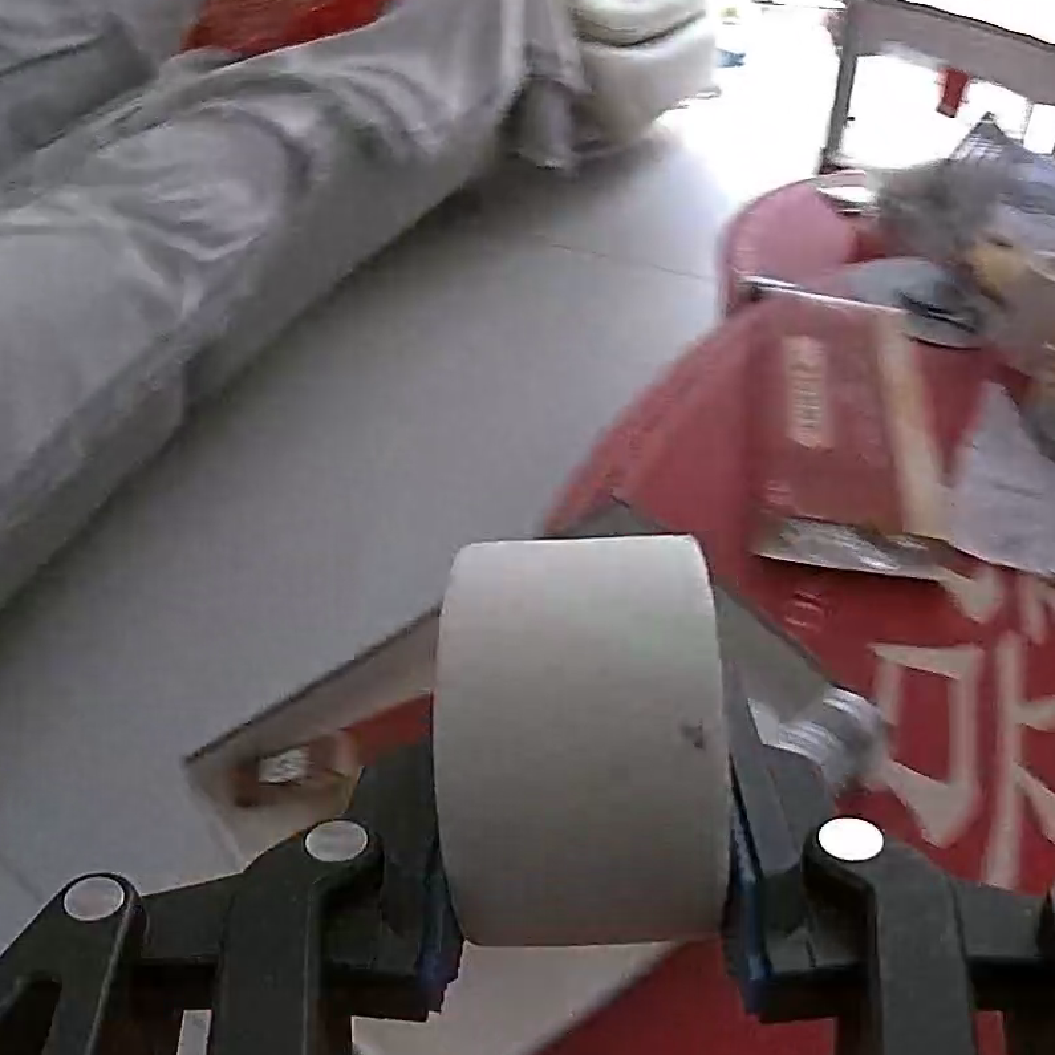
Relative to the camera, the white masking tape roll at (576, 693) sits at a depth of 7.8 centimeters.
